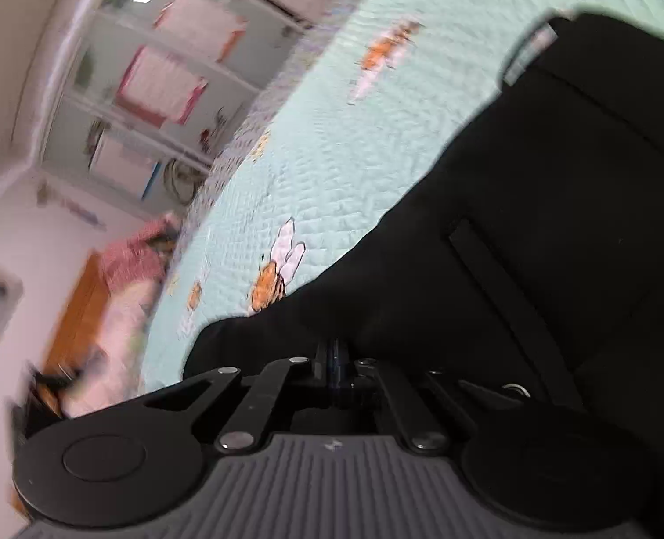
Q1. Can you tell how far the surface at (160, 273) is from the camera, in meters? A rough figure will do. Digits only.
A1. 1.45

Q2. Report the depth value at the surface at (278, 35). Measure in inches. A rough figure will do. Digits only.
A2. 72

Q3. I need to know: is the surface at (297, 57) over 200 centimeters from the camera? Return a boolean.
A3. False

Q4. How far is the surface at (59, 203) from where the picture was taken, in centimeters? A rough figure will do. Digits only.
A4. 200

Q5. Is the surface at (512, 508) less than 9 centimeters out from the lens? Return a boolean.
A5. True

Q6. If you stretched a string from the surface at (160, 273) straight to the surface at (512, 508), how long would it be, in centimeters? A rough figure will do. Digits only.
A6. 165

